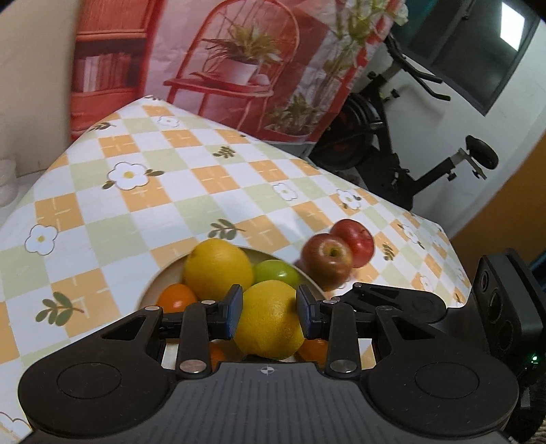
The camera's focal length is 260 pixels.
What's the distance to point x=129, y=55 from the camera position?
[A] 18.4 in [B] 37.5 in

A

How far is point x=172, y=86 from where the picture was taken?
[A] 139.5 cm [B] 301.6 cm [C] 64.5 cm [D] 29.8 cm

C

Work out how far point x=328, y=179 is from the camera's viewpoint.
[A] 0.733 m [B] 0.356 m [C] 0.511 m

C

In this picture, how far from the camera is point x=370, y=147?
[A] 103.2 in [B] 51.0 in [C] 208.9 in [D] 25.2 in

B

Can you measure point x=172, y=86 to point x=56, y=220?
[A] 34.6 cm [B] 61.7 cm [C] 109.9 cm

B

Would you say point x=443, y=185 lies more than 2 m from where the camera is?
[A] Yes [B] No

B

